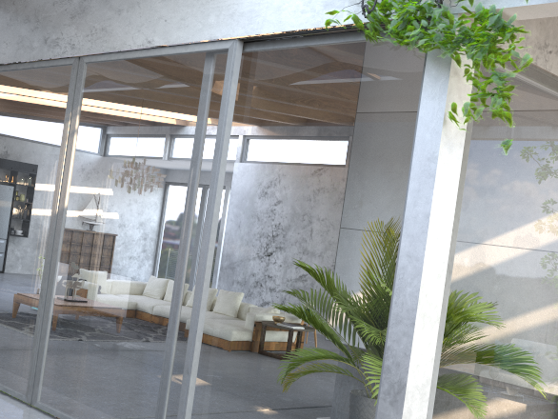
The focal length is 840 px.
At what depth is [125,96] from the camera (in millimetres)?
6071

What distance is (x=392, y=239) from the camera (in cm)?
435

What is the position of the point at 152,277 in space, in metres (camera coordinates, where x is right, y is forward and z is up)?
(-0.84, 5.58, -0.45)

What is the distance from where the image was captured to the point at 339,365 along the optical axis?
14.7 feet

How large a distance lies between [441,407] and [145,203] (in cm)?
246

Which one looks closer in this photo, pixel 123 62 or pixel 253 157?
pixel 253 157

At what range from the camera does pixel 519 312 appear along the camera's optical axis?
489 centimetres

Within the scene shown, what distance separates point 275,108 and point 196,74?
728 mm

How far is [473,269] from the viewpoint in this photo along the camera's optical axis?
4516 millimetres

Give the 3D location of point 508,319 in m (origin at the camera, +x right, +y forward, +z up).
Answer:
(1.30, 4.81, -0.63)

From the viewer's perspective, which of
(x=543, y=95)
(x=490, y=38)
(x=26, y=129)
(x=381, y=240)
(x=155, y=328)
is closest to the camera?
(x=490, y=38)

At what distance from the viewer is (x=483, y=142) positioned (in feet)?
14.7

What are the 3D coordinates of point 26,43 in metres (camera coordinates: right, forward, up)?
(-2.14, 7.18, 1.41)

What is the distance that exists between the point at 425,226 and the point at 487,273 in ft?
2.33

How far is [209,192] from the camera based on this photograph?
17.3 feet

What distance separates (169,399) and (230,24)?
2393 mm

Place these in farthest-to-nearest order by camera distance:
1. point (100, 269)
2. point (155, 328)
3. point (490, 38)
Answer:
point (100, 269), point (155, 328), point (490, 38)

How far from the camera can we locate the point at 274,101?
16.7 ft

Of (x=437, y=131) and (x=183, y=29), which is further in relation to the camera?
(x=183, y=29)

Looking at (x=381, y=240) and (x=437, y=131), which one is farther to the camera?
(x=381, y=240)

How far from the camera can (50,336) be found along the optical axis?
6.38 metres

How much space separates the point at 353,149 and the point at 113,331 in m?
2.29

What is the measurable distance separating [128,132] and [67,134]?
805 millimetres
